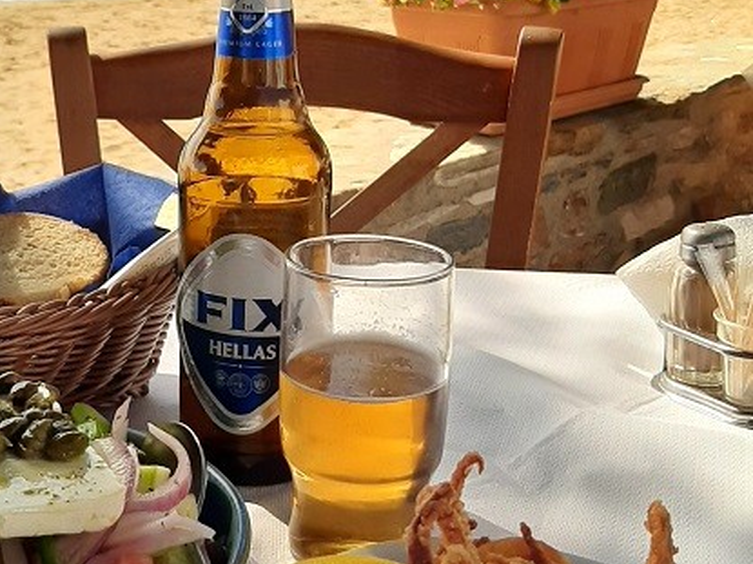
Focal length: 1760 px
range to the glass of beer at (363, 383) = 73 cm
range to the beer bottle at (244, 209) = 87 cm
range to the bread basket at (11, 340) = 80 cm
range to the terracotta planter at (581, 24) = 224 cm
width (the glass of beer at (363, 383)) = 7 cm
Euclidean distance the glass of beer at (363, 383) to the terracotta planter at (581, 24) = 159 cm
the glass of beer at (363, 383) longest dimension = 13 cm
